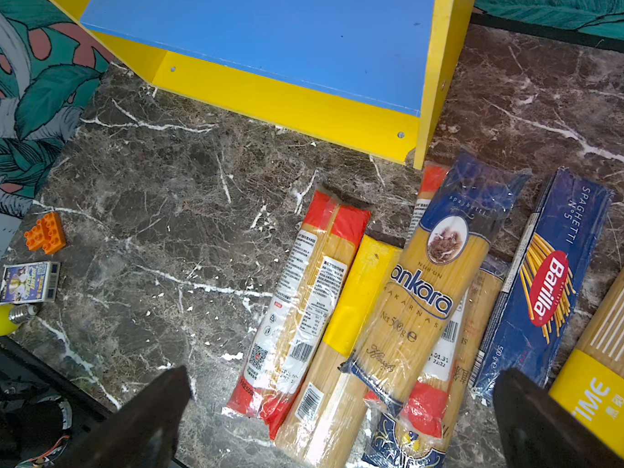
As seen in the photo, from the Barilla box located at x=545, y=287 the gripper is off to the left.
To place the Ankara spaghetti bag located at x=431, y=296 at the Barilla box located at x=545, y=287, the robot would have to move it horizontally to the right in the image.
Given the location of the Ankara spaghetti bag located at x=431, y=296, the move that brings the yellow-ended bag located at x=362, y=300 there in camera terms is 2.6 inches right, 0.9 inches up and 2.5 inches back.
